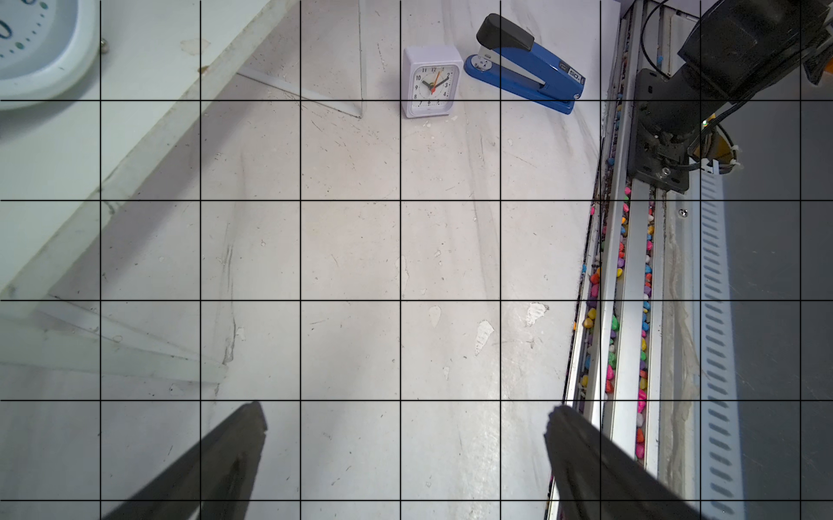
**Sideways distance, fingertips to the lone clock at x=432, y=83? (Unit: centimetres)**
Right 2.5 centimetres.

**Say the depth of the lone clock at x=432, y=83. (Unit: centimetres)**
Roughly 32.2 centimetres.

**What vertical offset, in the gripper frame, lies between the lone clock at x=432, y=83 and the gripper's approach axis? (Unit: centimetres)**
Up 10.2 centimetres.

